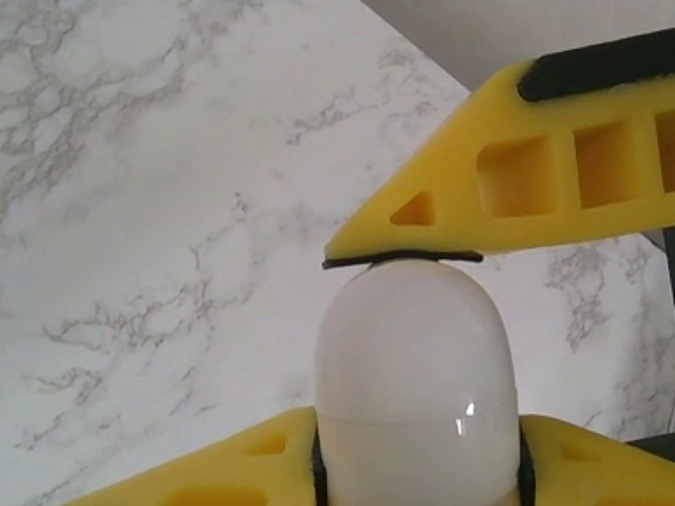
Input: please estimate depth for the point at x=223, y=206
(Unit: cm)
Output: 44.5
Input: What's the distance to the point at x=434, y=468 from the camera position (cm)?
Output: 6.1
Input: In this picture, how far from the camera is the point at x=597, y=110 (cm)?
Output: 8.4
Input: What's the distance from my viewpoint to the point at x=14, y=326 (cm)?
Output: 35.6
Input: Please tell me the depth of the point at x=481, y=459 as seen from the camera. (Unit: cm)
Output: 6.2
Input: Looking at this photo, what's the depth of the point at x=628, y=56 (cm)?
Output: 8.3
